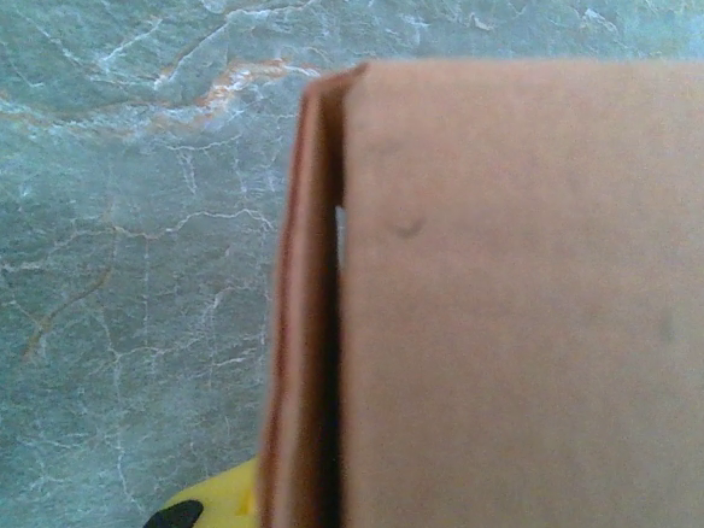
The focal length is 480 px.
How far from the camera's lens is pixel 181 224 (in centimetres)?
13.6

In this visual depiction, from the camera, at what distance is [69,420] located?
0.121 metres

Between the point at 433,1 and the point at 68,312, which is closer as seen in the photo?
the point at 68,312

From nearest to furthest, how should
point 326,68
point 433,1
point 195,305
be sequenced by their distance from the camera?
point 195,305
point 326,68
point 433,1

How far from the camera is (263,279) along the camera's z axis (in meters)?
0.152

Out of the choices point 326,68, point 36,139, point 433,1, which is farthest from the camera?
point 433,1

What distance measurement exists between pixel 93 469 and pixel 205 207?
0.077 m

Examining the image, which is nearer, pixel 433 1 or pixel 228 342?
pixel 228 342

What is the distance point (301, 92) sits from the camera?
6.20 inches

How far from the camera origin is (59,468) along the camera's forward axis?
12.0cm

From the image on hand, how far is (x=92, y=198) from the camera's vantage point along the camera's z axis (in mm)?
123

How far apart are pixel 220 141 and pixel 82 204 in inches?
1.65

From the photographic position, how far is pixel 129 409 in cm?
13.0

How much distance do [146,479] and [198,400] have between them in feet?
0.082

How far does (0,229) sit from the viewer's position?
112mm

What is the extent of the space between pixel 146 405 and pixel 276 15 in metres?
0.125

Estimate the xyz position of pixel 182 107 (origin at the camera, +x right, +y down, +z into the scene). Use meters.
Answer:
(-0.049, -0.045, 0.135)

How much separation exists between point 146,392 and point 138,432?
1.1 centimetres

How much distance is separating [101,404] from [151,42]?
0.099 meters

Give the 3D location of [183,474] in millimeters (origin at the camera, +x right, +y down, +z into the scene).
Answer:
(-50, 62, 139)

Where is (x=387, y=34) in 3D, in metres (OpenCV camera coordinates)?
(0.013, -0.086, 0.178)

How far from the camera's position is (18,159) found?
11.4 centimetres

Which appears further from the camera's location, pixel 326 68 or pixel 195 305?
pixel 326 68
